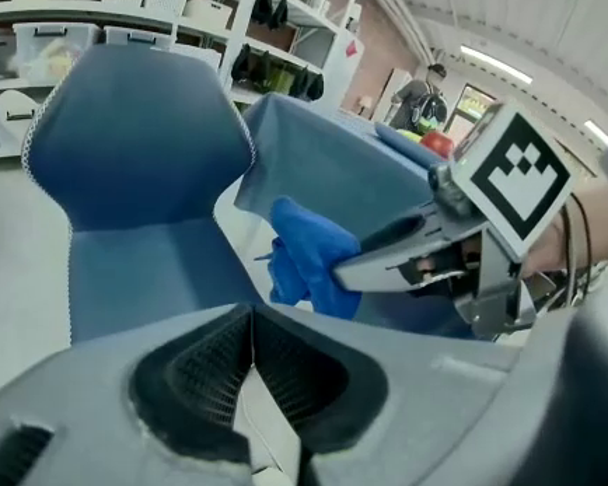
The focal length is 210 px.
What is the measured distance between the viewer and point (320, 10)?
1.190 meters

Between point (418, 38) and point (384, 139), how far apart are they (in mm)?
4861

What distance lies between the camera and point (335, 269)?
19.3 cm

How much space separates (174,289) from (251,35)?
2364mm

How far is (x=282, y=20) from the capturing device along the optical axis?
996mm

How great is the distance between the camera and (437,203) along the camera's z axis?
16.2 cm

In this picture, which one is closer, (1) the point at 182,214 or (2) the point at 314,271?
(2) the point at 314,271

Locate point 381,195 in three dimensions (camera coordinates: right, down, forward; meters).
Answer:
(0.127, -0.073, 0.338)

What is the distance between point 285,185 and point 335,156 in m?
0.156

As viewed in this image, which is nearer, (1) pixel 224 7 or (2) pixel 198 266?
(2) pixel 198 266

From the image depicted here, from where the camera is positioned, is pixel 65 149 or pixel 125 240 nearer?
pixel 65 149

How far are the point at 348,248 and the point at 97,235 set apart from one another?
0.501 meters

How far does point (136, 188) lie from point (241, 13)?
144.2 centimetres

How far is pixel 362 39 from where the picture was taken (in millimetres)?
2453

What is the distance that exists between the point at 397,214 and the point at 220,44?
196.6 centimetres

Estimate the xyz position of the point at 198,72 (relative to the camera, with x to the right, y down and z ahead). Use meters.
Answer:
(-0.203, -0.351, 0.308)

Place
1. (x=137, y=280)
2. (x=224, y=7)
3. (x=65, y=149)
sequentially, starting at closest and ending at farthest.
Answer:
(x=65, y=149)
(x=137, y=280)
(x=224, y=7)

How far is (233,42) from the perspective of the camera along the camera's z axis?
3.111 feet

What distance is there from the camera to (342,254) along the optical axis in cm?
19.9

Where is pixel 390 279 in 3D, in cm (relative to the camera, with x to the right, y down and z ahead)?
(6.5, 2.8, 16.3)

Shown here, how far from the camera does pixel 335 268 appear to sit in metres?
0.194

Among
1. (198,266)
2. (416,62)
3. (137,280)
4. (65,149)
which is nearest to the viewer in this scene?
(65,149)

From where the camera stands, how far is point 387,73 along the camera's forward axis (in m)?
3.479
